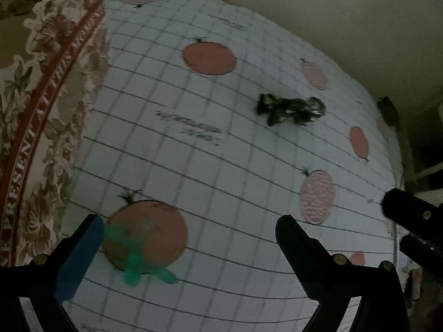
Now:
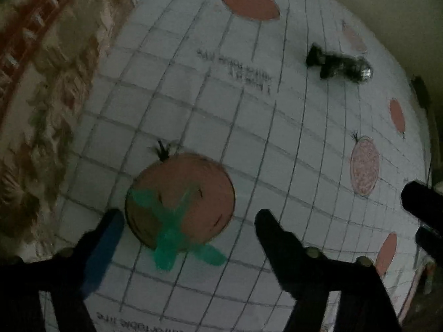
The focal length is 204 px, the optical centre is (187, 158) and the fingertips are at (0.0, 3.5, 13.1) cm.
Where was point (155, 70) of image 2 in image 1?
[122, 130]
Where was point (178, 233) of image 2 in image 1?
[141, 259]
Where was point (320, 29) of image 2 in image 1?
[276, 73]
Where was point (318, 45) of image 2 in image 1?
[268, 93]
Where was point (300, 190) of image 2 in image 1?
[246, 224]
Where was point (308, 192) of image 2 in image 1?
[255, 226]
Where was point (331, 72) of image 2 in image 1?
[277, 119]
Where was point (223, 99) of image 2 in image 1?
[176, 153]
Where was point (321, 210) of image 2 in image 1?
[268, 240]
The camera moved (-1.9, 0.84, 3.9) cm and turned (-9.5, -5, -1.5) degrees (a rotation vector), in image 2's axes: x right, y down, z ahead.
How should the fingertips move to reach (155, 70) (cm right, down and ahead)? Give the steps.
Same point in image 1: (122, 130)
Lens distortion: too large to triangulate
Depth by eye ≈ 13.6 cm
Right of the camera ≈ -2.4 cm
Down from the camera ≈ -6.4 cm
Offset = (right, down, depth) - fingertips = (-2.4, -6.4, 13.6) - (0.0, 3.5, 13.1) = (-2.4, -9.9, 0.5) cm
Is that point where the fingertips would close? no
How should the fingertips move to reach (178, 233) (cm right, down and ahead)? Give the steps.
Same point in image 1: (141, 259)
Lens distortion: too large to triangulate
Depth by eye ≈ 12.2 cm
Right of the camera ≈ -0.6 cm
Down from the camera ≈ 4.7 cm
Offset = (right, down, depth) - fingertips = (-0.6, 4.7, 12.2) - (0.0, 3.5, 13.1) = (-0.6, 1.2, -0.9) cm
Is that point where the fingertips would close? yes
